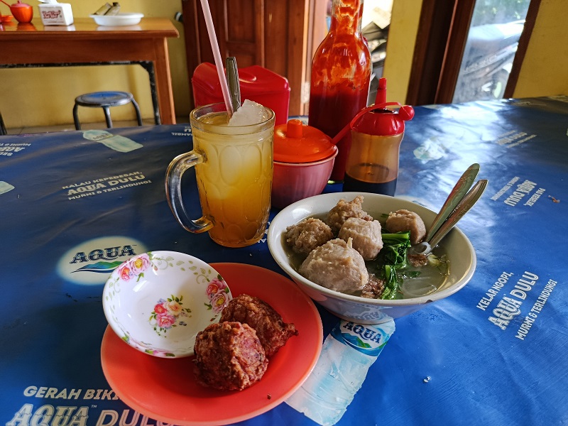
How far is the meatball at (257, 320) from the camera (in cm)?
27.1
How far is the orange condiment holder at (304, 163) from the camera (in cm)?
47.8
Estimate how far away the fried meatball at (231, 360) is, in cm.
24.5
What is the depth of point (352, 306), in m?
0.303
